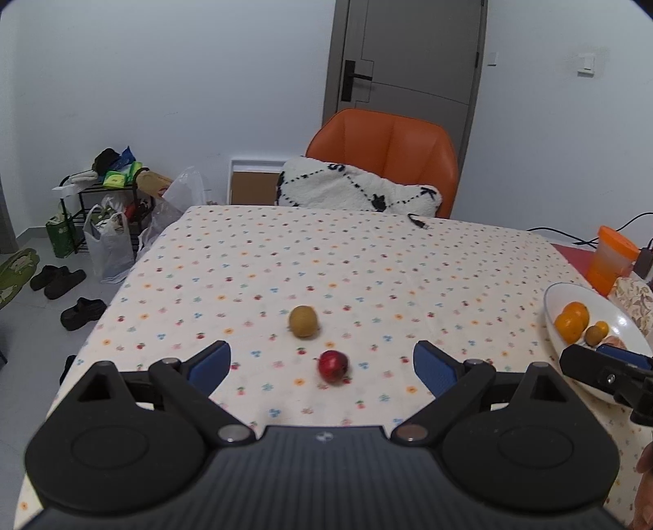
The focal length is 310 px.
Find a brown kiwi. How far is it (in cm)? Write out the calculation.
Location: (303, 321)
Edges: (304, 305), (304, 338)
Apparent size = 338 - 305 = 33 px
True size ≈ 2.8 cm
Distance = focal length * true size / apparent size = 310 * 2.8 / 33 = 26.3 cm
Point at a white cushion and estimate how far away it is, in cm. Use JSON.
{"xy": [355, 195], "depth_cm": 81.4}
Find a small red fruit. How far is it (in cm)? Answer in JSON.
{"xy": [333, 365], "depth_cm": 21.3}
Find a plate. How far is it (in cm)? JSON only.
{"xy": [571, 293], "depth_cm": 30.4}
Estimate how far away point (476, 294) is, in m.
0.335
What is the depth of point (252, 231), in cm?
41.2
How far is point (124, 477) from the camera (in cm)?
3.8
